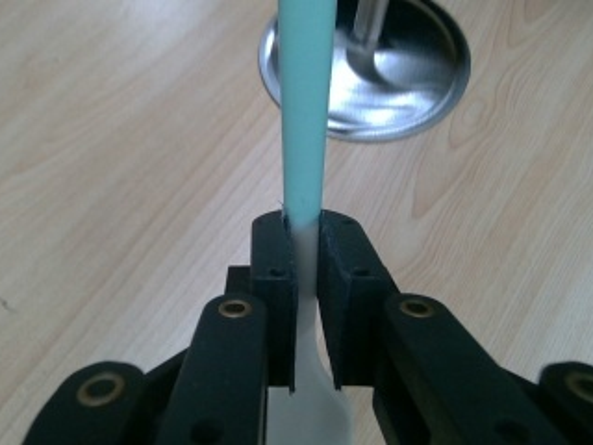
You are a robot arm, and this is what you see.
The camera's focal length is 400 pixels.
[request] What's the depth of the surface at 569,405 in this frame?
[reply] 5.6 cm
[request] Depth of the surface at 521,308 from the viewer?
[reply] 22.5 cm
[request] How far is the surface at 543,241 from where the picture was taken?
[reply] 23.9 cm
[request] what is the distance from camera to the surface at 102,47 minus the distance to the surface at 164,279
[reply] 6.6 cm
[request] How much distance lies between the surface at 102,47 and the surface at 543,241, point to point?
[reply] 32.6 cm
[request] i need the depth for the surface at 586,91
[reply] 27.8 cm
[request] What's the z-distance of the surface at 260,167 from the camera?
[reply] 25.6 cm
